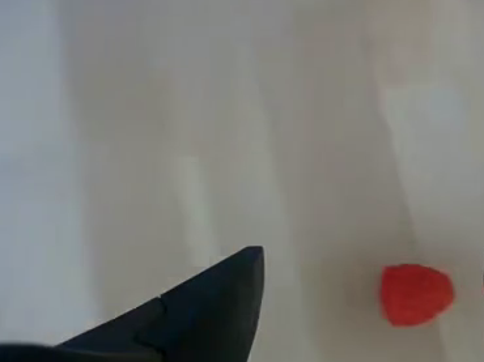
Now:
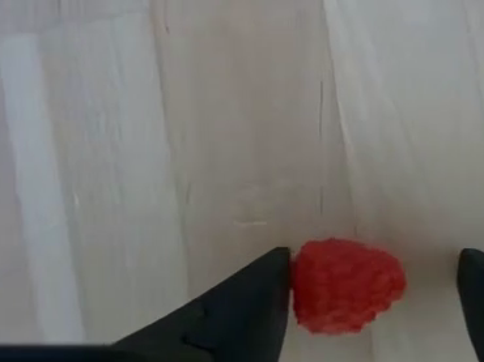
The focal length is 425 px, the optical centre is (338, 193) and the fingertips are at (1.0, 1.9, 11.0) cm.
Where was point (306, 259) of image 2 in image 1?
[390, 275]
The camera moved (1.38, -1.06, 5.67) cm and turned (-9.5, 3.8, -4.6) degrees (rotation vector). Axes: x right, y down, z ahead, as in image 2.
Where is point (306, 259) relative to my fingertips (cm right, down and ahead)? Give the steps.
Same point in image 1: (390, 275)
Lens distortion: small
With the camera's turn undone = (390, 275) rotated by (9.5, -3.8, 4.6) degrees = (357, 206)
Parallax in y = 206 - 259 = -53 px
Pixels from centre = 206 - 193 = 13 px
Depth = (focal length * move down - pixels from centre * move ahead) / parallax = (425 * (-1.06) - 13 * 5.67) / (-53) = (-450.5 - 73.71) / (-53) = -524.21 / (-53) = 9.9 cm
Right of the camera = (x - centre x) * depth / focal length = (306 - 338) * 9.9 / 425 = -0.7 cm
Down from the camera = (y - centre y) * depth / focal length = (259 - 193) * 9.9 / 425 = 1.5 cm
Offset = (right, down, depth) - fingertips = (-0.7, 1.5, 9.9) - (1.0, 1.9, 11.0) = (-1.7, -0.4, -1.1) cm
Would closing now pinch that exact spot? yes
